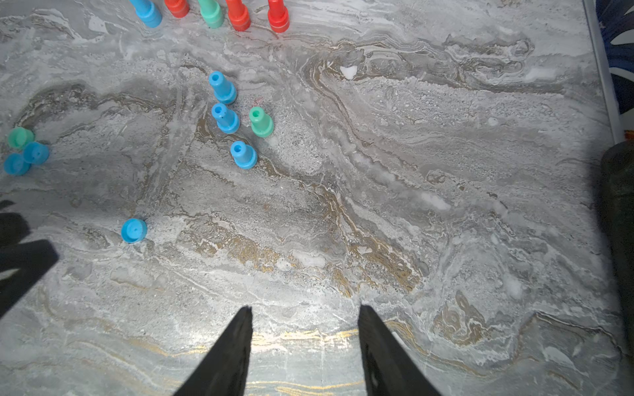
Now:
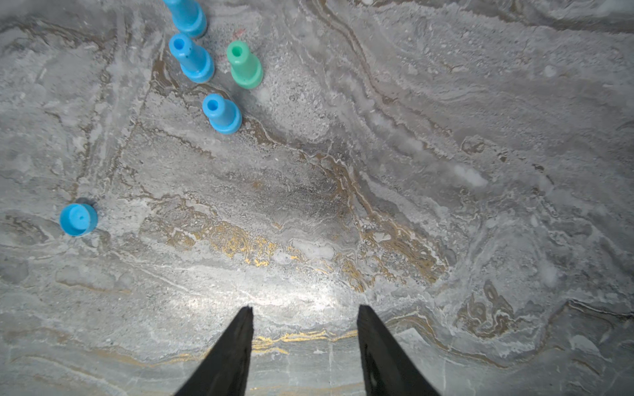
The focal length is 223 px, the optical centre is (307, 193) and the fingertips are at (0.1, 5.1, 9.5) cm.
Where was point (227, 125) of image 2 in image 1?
[247, 162]
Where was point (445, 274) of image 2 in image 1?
[420, 284]
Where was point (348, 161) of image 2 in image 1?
[336, 189]
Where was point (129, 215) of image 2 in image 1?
[170, 229]
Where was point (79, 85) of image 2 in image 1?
[146, 136]
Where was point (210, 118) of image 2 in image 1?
[235, 157]
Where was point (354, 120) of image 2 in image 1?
[340, 159]
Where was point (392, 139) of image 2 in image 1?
[370, 173]
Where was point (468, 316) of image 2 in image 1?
[444, 323]
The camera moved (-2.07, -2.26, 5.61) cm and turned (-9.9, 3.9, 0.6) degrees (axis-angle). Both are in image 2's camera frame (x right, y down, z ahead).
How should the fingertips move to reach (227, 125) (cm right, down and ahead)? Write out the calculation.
In image 1: (247, 162)
Lens distortion: small
Corrected for the turn = (247, 162) rotated by (9.9, -3.9, -0.6) degrees = (227, 121)
Shift in y = 121 - 125 = -4 px, too small to triangulate
Estimated depth ≈ 18.1 cm
Right of the camera ≈ -6.5 cm
Down from the camera ≈ -5.2 cm
From the fingertips = (right, down, depth) - fingertips = (-6.5, -5.2, 18.1) - (0.1, 5.1, 9.5) = (-6.6, -10.3, 8.6) cm
If I closed now, would that point be between the fingertips? no
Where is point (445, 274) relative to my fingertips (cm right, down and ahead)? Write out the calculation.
In image 1: (420, 284)
Lens distortion: small
Corrected for the turn = (420, 284) rotated by (9.9, -3.9, -0.6) degrees = (397, 239)
Shift in x = 397 - 445 = -48 px
Pixels from centre = 397 - 307 = 90 px
Depth = (focal length · move right - pixels from centre · move ahead) / shift = (223 · (-2.07) - 90 · 5.61) / (-48) = (-461.61 - 504.9) / (-48) = -966.51 / (-48) = 20.1 cm
Right of the camera ≈ 12.5 cm
Down from the camera ≈ 6.9 cm
From the fingertips = (right, down, depth) - fingertips = (12.5, 6.9, 20.1) - (0.1, 5.1, 9.5) = (12.4, 1.8, 10.6) cm
If I closed now, would that point be between the fingertips? no
